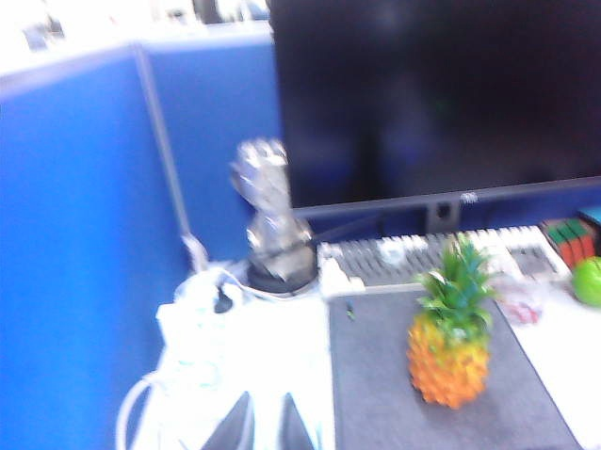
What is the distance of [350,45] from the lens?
0.594 m

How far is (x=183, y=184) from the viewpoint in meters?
0.836

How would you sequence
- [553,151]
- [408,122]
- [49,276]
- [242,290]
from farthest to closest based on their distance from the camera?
[242,290]
[553,151]
[408,122]
[49,276]

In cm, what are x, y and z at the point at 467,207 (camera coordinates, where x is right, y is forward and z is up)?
(34.2, 87.1, 3.6)

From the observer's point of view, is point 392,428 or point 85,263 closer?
point 85,263

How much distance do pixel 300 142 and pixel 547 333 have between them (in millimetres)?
489

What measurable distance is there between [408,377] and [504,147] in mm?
392

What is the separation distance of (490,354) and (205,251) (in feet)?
1.886

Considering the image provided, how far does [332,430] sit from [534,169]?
1.721 feet

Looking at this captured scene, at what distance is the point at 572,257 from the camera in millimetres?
769

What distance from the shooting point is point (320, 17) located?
57.4 centimetres

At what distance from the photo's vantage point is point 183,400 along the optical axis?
0.573 meters

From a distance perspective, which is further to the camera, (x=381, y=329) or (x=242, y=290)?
(x=242, y=290)

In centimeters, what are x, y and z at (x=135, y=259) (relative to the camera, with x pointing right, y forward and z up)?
(-23.7, 61.9, -4.9)

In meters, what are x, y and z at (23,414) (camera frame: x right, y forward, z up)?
(-0.227, 0.353, -0.155)

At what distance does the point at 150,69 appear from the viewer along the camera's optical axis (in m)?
0.729

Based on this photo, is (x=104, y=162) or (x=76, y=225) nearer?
(x=76, y=225)

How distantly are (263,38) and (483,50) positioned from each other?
347 millimetres

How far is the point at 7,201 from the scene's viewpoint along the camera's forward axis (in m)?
0.359

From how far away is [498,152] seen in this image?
27.13 inches

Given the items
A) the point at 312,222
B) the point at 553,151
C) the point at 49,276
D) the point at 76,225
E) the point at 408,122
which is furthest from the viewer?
the point at 312,222

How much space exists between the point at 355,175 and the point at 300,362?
0.987 ft

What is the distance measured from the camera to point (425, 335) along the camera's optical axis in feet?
1.687
